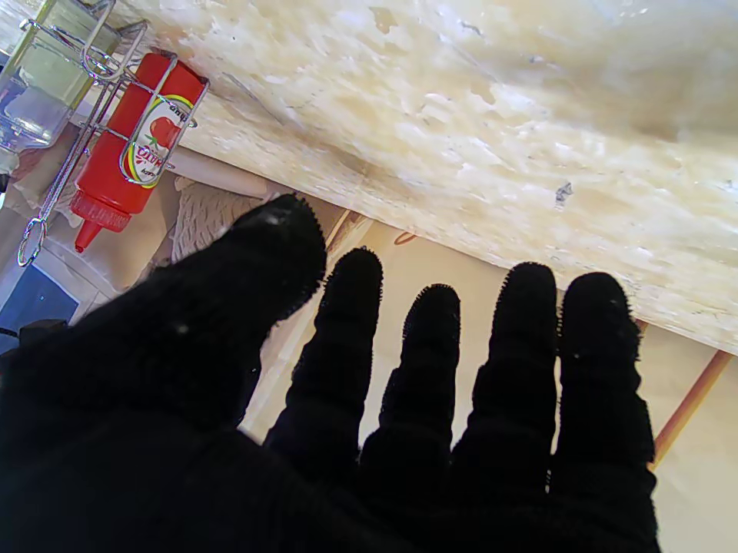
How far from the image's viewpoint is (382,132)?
0.855 ft

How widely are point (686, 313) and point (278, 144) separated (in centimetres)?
37.4

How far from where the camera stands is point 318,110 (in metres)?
0.274

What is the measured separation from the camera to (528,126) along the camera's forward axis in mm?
178

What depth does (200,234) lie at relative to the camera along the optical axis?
0.650 metres

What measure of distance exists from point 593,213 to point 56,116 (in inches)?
14.03

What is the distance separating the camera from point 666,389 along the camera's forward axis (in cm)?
38.4

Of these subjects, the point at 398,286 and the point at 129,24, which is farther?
the point at 398,286

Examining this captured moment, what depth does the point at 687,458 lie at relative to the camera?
36.5 centimetres

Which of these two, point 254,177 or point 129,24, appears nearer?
point 129,24

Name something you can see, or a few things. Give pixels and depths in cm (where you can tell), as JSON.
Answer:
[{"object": "ketchup bottle", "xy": [135, 147], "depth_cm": 30.8}, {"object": "clear bottle", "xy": [31, 93]}]

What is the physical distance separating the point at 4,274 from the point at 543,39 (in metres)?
1.048

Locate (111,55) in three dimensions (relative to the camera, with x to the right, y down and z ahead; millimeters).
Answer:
(-182, -157, 302)

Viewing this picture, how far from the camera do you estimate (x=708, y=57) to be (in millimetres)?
108

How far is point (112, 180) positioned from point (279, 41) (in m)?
0.176

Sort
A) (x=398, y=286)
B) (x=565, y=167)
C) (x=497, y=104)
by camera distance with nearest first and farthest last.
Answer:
(x=497, y=104), (x=565, y=167), (x=398, y=286)

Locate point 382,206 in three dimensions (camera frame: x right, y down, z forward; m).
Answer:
(0.015, -0.075, 0.457)

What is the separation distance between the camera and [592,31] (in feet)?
0.388
